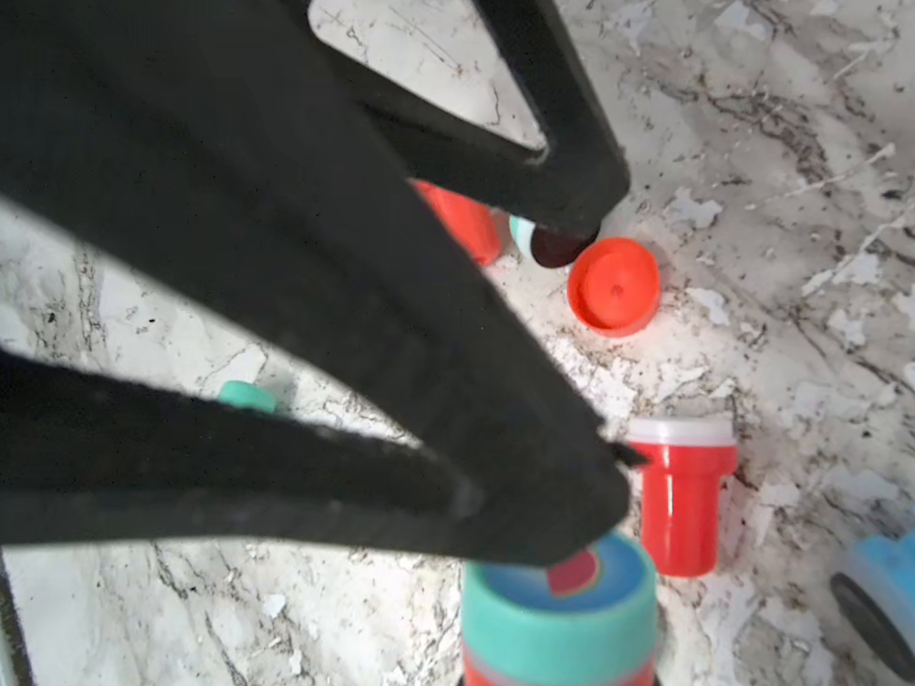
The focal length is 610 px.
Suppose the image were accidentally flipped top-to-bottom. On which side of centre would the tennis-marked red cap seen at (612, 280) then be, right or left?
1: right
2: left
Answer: 1
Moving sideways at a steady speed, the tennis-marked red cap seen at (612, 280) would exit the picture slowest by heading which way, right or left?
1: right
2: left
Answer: 2
